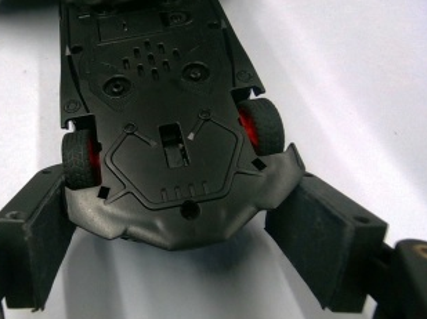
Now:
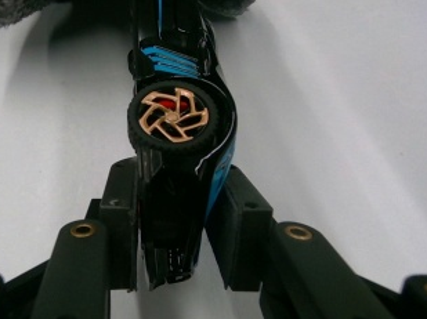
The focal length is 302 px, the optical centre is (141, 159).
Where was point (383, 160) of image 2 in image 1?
[376, 141]
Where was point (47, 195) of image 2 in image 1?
[6, 197]
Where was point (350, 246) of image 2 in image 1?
hidden
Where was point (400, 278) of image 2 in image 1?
hidden
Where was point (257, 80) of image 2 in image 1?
hidden
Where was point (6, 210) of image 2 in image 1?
out of view
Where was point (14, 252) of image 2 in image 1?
out of view
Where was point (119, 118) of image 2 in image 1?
hidden
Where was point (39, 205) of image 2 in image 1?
out of view
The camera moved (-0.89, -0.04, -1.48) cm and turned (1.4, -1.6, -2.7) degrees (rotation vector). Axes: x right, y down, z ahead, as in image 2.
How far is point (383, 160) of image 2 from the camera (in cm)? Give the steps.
Same point in image 1: (376, 141)
Lens distortion: small
With the camera's turn undone = (376, 141) rotated by (-1.4, 1.6, 2.7) degrees = (390, 160)
Shift in x = 390 - 383 = 7 px, too small to triangulate
Depth by eye: about 14.2 cm
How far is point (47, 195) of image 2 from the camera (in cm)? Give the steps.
Same point in image 1: (6, 197)
Lens distortion: small
With the camera's turn undone = (6, 197) rotated by (-1.4, 1.6, 2.7) degrees = (14, 198)
Shift in x = 14 - 47 = -33 px
Pixels from centre = 14 - 141 = -127 px
Depth = (focal length * move right - pixels from centre * move ahead) / shift = (302 * (-0.89) - (-127) * (-1.48)) / (-33) = (-268.78 - 187.96) / (-33) = -456.74 / (-33) = 13.8 cm
